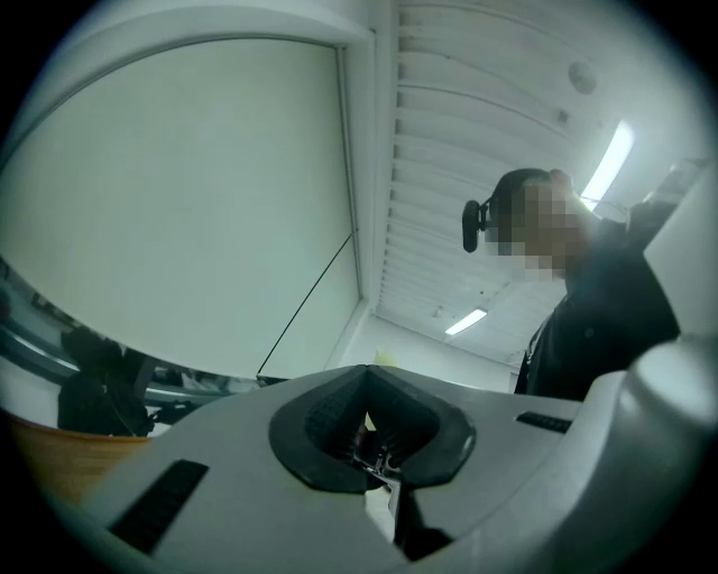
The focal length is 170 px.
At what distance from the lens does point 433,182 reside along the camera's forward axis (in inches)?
56.76

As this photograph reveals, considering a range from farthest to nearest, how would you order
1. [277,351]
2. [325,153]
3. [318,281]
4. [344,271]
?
1. [344,271]
2. [318,281]
3. [277,351]
4. [325,153]

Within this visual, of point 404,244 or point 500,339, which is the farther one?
point 500,339

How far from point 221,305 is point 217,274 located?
0.17m

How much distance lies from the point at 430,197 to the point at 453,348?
3553 mm

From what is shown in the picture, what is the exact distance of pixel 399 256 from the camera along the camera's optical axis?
2.47 meters

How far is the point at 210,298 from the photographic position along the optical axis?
64.6cm

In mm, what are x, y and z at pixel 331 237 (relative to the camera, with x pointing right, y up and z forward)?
(-293, 458, 1551)

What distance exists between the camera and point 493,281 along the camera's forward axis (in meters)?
2.01

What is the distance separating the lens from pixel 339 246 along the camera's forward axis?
1771 millimetres

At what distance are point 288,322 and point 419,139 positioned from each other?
196.2 cm

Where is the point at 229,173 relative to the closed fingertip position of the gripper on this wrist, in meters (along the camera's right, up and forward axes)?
(-0.571, 0.530, 0.418)

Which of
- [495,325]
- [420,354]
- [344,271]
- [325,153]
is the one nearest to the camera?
[325,153]

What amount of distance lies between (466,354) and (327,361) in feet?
10.78

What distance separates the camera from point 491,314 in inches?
95.99

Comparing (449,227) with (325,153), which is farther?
(449,227)

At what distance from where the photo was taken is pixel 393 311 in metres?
3.93

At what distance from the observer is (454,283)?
2.38 metres

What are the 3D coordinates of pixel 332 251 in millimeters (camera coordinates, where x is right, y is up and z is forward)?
(-301, 342, 1670)

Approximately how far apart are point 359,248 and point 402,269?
2.790ft

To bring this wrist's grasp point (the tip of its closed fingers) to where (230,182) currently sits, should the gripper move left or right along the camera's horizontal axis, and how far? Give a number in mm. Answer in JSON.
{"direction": "left", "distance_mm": 576}

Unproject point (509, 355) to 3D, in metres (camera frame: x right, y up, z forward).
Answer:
(3.523, -1.692, 3.123)

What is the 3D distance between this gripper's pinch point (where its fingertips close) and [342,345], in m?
3.07

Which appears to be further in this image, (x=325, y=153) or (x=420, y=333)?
(x=420, y=333)

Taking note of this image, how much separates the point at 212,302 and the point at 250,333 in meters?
0.38

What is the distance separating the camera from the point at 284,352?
4.635ft

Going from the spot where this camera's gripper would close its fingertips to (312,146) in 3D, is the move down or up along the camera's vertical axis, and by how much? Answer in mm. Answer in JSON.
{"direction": "up", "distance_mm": 944}
